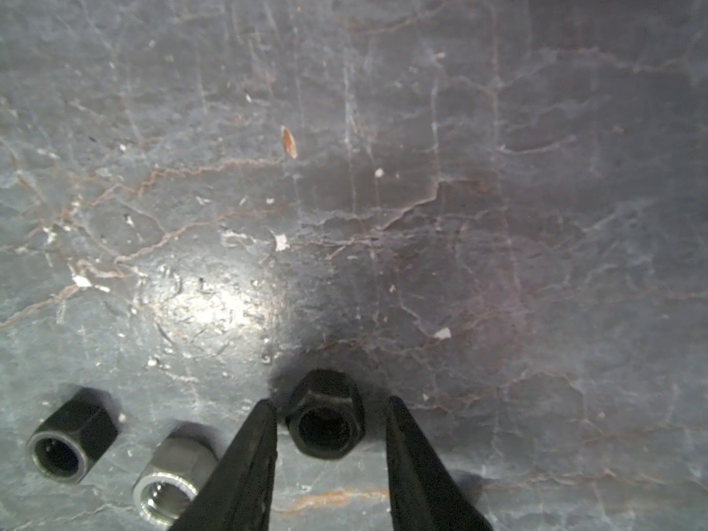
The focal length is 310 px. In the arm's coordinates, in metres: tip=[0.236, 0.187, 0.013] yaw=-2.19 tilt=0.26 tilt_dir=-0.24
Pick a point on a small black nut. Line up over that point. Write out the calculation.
Small black nut: pixel (324, 412)
Going straight down, the gripper lands at: (327, 421)
Offset right in the picture: about -0.001 m
Offset up in the picture: about 0.002 m
Picture right, in the arm's axes = (cos(yaw), sin(yaw)) = (cos(-2.19), sin(-2.19)) = (-0.580, -0.814)
Picture up, in the arm's axes = (-sin(yaw), cos(yaw)) = (0.814, -0.580)
Move = offset right * picture right + offset up * picture up = -0.001 * (-0.580, -0.814) + 0.002 * (0.814, -0.580) = (0.002, 0.000) m
Goal = tip + move = (0.236, 0.187) + (0.002, 0.000) = (0.238, 0.187) m
Length of the move = sqrt(0.002^2 + 0.000^2) = 0.002 m
Lined up before moving (within 0.02 m)? 0.002 < 0.02, so yes
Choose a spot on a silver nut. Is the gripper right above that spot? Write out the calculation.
Silver nut: pixel (176, 473)
Going straight down, the gripper lands at: (327, 421)
Offset right in the picture: about -0.048 m
Offset up in the picture: about -0.016 m
Picture right, in the arm's axes = (cos(yaw), sin(yaw)) = (cos(-2.19), sin(-2.19)) = (-0.580, -0.814)
Picture up, in the arm's axes = (-sin(yaw), cos(yaw)) = (0.814, -0.580)
Move = offset right * picture right + offset up * picture up = -0.048 * (-0.580, -0.814) + (-0.016) * (0.814, -0.580) = (0.015, 0.048) m
Goal = tip + move = (0.236, 0.187) + (0.015, 0.048) = (0.251, 0.235) m
Length of the move = sqrt(0.015^2 + 0.048^2) = 0.050 m
Lined up (within 0.02 m)? 0.050 >= 0.02, so no
